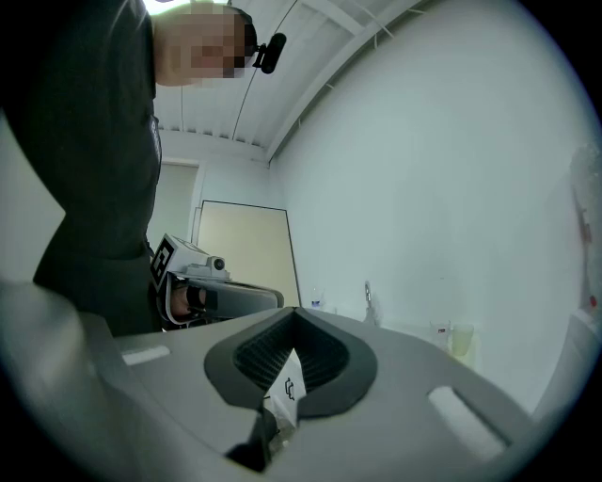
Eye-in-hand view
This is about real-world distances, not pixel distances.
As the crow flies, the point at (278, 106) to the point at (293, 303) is 2.20 m.
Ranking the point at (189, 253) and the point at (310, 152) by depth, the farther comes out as the point at (310, 152).
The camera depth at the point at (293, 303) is 1.28 m.
